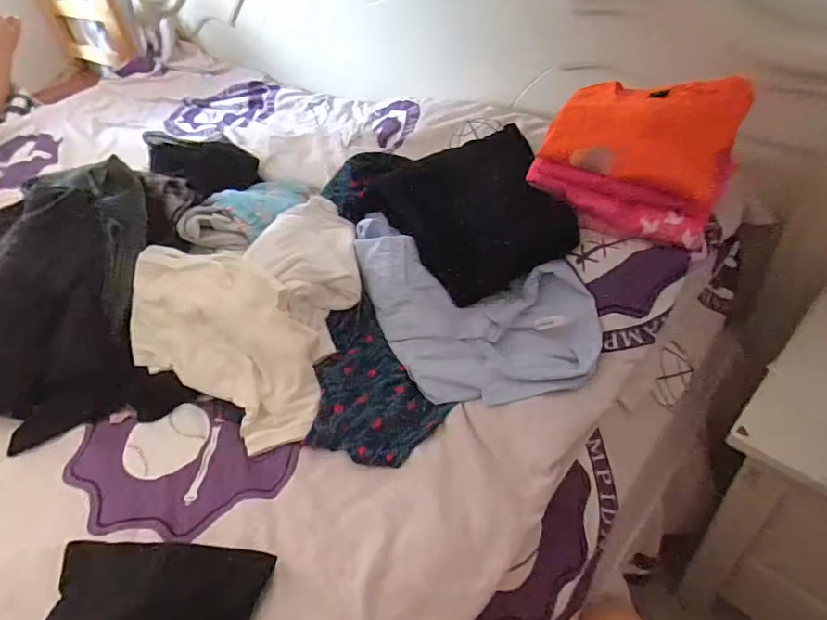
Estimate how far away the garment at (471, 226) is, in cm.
74.0
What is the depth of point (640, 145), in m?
0.63
